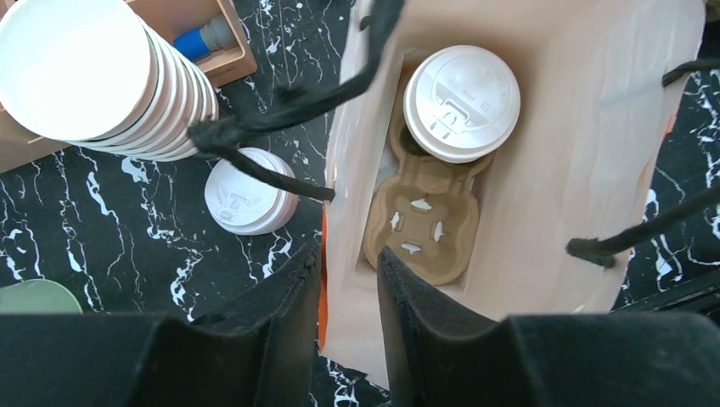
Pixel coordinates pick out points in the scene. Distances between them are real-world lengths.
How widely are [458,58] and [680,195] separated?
311 mm

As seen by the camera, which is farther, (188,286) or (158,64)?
(188,286)

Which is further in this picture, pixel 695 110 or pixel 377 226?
pixel 695 110

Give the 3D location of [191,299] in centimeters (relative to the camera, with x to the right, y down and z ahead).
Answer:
(-18.3, 10.5, 41.3)

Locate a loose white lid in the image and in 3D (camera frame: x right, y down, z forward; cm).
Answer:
(246, 191), at (-10.5, -1.6, 36.2)

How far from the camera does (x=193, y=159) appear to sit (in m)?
0.411

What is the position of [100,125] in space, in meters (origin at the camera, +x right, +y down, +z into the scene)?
(-0.139, -0.045, 0.200)

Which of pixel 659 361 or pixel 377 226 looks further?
pixel 377 226

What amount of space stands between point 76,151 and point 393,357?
47.4 centimetres

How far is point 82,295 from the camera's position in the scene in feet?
1.369

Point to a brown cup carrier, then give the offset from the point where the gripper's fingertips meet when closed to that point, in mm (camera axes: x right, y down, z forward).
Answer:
(420, 225), offset (72, 1, 231)

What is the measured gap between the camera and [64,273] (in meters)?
0.418

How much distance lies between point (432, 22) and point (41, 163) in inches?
17.80

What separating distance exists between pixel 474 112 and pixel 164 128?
223 mm

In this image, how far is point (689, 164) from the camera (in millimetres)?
390

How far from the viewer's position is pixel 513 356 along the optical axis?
0.104ft

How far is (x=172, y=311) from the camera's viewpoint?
413 millimetres

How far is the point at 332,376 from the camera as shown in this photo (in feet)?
1.335

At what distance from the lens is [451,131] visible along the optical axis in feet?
0.913
